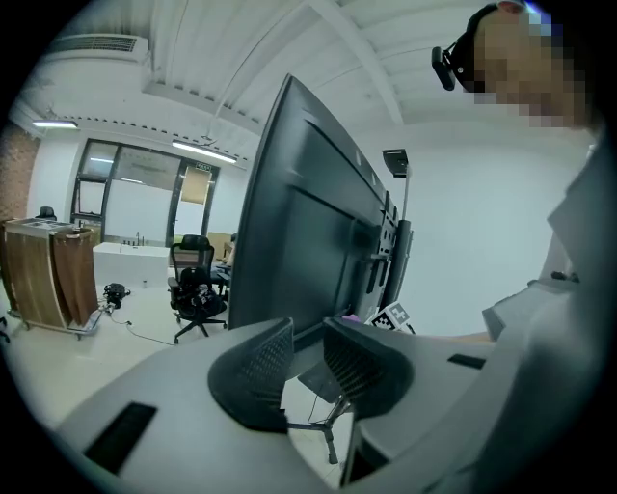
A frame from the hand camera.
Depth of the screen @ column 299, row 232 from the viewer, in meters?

0.32

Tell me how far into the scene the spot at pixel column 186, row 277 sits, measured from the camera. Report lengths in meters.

1.35

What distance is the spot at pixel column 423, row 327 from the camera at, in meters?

1.14

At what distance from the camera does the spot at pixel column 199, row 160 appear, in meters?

2.90

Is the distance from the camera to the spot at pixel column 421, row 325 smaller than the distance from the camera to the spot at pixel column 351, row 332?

nope

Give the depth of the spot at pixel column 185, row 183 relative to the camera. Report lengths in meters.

2.81

